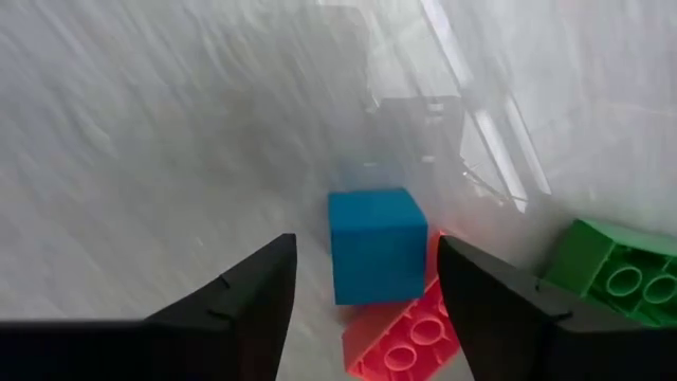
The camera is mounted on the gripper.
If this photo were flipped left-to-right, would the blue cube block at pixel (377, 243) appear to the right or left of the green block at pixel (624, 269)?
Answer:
right
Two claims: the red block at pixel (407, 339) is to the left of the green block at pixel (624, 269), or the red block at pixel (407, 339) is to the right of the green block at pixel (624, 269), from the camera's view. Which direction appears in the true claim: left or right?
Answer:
left
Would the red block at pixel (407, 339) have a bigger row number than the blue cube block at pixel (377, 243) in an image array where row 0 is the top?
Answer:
yes
